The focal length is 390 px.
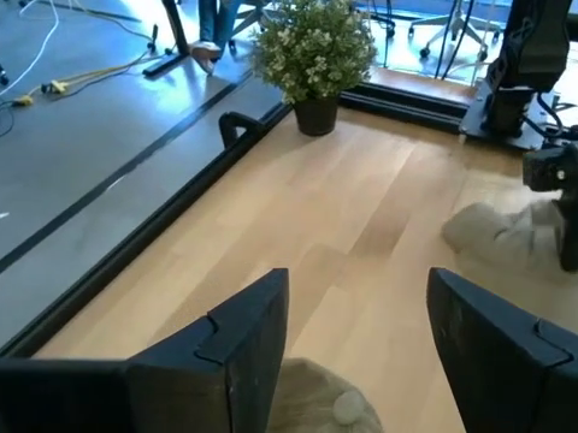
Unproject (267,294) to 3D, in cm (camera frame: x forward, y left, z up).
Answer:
(8.7, 0.5, -1.7)

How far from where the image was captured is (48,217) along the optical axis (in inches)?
74.10

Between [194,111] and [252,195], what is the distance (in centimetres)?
203.7

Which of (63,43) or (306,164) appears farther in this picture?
(63,43)

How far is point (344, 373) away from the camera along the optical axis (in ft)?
1.275

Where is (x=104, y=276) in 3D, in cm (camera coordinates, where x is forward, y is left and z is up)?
(48.6, 22.0, -7.2)

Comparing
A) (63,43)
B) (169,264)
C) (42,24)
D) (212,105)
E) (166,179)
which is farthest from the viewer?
(42,24)

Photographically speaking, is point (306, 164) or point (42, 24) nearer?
point (306, 164)

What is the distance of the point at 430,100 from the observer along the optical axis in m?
0.701

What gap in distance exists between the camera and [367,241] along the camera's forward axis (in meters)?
0.505

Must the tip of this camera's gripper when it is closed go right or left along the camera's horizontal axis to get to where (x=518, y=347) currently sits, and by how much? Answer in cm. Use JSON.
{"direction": "right", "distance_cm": 1.8}

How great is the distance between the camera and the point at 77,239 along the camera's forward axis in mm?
1765

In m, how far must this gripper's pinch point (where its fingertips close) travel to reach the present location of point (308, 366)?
0.139

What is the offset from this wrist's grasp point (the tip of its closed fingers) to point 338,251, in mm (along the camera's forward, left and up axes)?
(389, -45, -25)

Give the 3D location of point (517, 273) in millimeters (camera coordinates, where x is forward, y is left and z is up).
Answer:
(444, -275, -69)

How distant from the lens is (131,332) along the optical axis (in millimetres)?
445

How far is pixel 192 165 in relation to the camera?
2072 millimetres

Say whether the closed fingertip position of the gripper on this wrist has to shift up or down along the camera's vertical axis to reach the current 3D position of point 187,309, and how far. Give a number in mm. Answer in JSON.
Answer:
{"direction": "down", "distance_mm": 87}

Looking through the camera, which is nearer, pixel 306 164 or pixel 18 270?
pixel 306 164

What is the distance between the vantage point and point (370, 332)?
0.415m

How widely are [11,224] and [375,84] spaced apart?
72.19 inches

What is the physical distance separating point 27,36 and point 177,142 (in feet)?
7.355

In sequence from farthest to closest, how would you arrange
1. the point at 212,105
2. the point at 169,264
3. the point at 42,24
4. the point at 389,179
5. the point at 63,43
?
1. the point at 42,24
2. the point at 63,43
3. the point at 212,105
4. the point at 389,179
5. the point at 169,264

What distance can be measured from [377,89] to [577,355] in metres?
0.747

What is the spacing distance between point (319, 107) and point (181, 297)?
359mm

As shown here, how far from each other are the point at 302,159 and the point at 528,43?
357 mm

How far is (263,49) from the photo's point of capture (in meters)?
0.582
